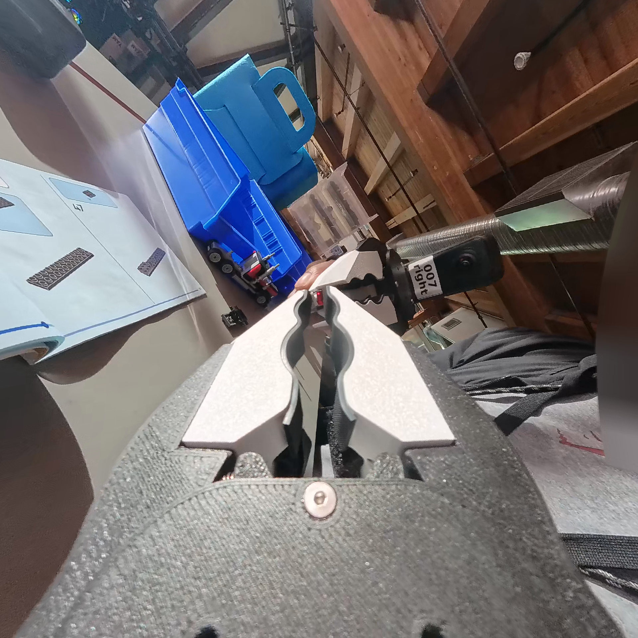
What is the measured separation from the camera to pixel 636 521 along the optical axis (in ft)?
0.557

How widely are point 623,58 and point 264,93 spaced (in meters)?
2.856

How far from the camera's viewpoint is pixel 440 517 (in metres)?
0.048

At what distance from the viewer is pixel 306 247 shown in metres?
1.857

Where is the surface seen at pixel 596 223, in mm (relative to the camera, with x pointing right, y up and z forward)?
(1746, 602, 1681)

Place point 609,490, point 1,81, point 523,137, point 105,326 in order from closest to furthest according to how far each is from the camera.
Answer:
1. point 105,326
2. point 609,490
3. point 1,81
4. point 523,137

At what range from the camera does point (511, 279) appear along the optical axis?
389.2 centimetres

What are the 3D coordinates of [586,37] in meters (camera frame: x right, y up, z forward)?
(1.987, 2.093, 1.987)

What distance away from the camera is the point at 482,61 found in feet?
9.168

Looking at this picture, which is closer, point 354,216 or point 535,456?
point 535,456

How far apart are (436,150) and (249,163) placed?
3.834 m

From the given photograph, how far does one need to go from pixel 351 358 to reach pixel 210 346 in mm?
200

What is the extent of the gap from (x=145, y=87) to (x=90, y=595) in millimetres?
4800

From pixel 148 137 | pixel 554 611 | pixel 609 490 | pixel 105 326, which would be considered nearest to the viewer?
pixel 554 611

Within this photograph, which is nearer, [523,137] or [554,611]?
[554,611]

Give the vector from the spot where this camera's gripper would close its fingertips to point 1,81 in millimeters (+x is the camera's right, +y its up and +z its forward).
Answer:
(-256, 175, 63)

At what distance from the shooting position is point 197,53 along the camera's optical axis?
4.220m

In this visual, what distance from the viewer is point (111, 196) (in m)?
0.257

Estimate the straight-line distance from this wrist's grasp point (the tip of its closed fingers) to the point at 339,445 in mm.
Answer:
228

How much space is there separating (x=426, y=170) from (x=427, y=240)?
1054 mm

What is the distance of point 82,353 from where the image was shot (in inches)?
5.62

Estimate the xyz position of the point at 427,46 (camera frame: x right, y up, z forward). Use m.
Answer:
(1.349, 3.384, 3.318)

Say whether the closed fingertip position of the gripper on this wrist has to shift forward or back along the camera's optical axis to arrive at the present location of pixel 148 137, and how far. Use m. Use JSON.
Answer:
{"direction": "forward", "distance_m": 0.301}

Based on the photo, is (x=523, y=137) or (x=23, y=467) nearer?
(x=23, y=467)

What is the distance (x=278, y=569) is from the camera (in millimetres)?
42

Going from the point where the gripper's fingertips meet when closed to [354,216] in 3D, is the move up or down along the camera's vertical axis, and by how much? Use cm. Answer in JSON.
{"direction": "up", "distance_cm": 72.7}

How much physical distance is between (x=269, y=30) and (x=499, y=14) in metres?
4.104
